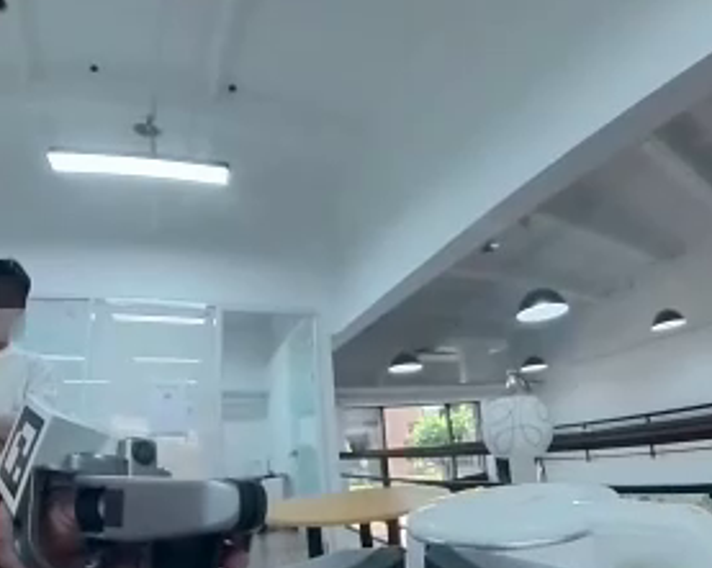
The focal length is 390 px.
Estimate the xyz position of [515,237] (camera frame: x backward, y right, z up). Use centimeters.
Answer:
(-484.1, 205.2, 64.8)

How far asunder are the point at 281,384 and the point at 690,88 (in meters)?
4.16

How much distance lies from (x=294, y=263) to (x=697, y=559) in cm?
397.9

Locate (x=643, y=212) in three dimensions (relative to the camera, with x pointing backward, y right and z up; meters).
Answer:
(-4.326, 3.695, 1.079)

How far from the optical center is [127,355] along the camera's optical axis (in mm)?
3117

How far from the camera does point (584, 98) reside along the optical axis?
1.49 meters

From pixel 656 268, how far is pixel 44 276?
8297 mm

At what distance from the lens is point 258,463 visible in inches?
161.40

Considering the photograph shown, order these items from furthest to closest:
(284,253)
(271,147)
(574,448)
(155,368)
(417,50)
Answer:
(284,253) > (271,147) > (155,368) > (417,50) > (574,448)

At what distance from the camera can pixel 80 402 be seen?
2.84 meters

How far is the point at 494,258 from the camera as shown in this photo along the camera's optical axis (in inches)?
208.20

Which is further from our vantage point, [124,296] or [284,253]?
[284,253]

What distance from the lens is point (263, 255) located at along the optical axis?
3.90 m

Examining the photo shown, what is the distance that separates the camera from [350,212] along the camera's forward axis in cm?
385.6

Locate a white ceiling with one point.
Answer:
(610, 8)

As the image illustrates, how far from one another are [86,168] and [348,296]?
2.34 metres

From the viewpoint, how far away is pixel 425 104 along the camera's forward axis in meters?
2.80

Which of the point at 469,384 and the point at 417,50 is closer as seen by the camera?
the point at 417,50
